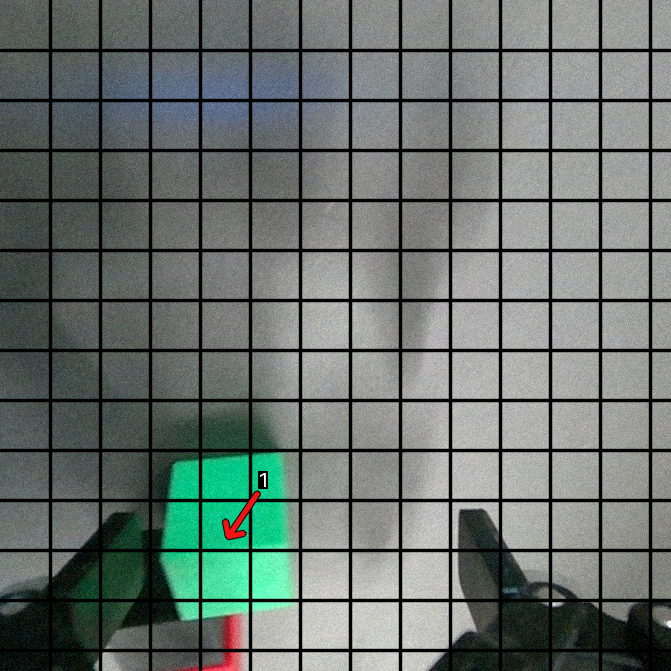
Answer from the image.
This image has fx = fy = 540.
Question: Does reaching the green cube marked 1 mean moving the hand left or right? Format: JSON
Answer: {"result": "left"}

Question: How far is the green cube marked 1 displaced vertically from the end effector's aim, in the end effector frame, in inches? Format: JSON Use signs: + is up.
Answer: {"up_in": 0.5}

